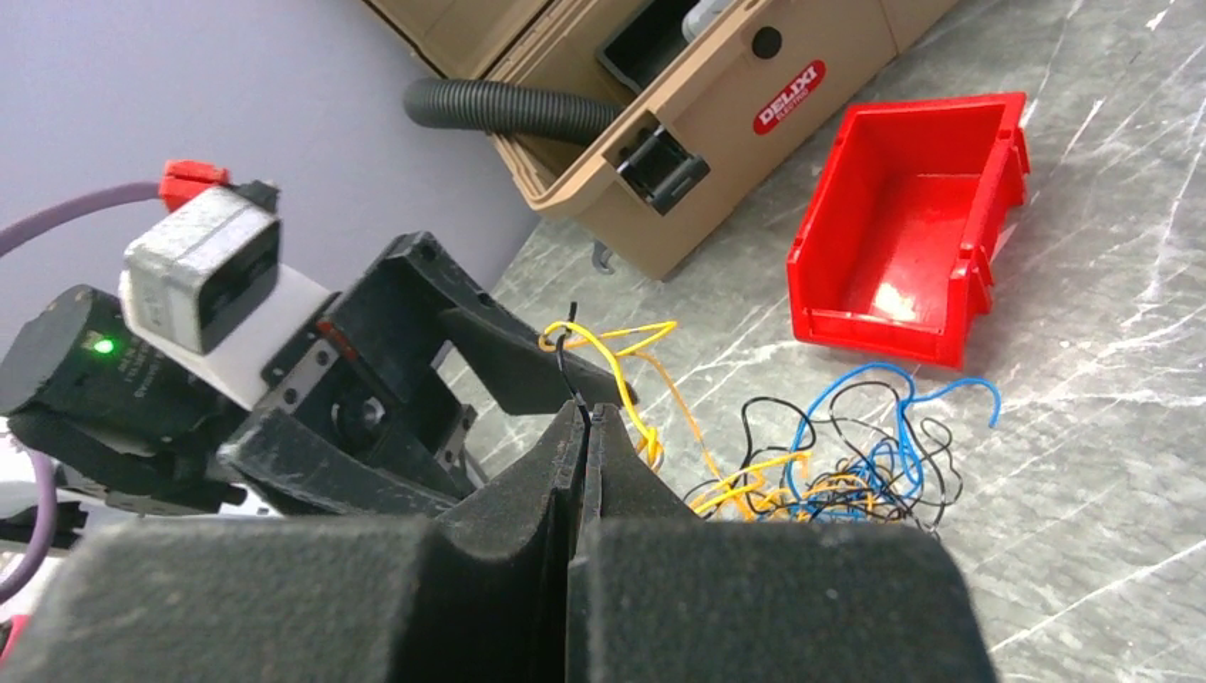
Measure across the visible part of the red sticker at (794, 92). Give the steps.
Real size ~ 7.9 cm
Edges: (756, 131), (824, 63)
Size in the image = sqrt((824 - 756)**2 + (131 - 63)**2) = 96 px
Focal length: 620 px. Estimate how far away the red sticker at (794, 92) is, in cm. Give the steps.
Distance = focal length * real size / size in the image = 620 * 7.9 / 96 = 51.0 cm
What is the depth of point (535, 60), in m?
0.624
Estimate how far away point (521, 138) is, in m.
0.593
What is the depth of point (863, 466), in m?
0.435
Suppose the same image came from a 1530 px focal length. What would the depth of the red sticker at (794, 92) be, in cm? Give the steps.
Distance = focal length * real size / size in the image = 1530 * 7.9 / 96 = 125.9 cm
